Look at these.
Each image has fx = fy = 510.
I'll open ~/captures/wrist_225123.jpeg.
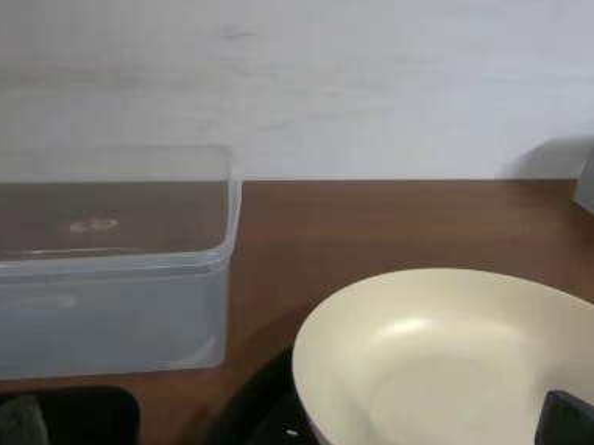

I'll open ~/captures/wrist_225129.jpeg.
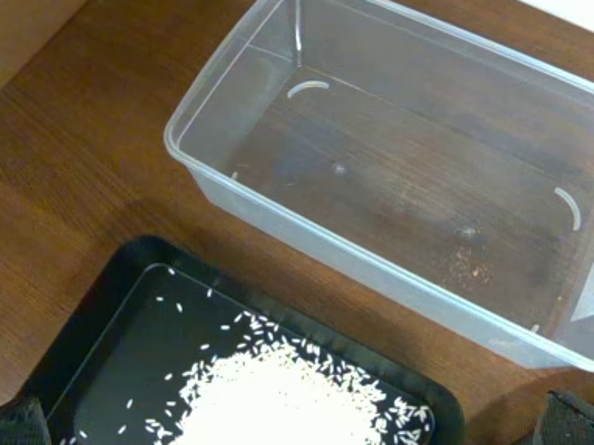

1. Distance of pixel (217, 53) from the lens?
~36.6 centimeters
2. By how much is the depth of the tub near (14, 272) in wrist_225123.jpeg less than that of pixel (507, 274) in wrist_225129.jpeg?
12.6 centimeters
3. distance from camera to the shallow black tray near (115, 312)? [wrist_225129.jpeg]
~39.2 centimeters
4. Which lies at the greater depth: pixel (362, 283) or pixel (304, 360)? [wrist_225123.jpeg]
Pixel (362, 283)
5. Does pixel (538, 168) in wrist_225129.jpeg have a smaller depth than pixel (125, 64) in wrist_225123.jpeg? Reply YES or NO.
YES
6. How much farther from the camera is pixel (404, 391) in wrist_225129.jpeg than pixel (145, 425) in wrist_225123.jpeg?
6.4 centimeters
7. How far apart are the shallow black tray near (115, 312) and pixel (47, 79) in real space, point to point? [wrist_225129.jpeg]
~24.6 centimeters
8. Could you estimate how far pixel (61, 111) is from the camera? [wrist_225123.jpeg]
~58.7 centimeters
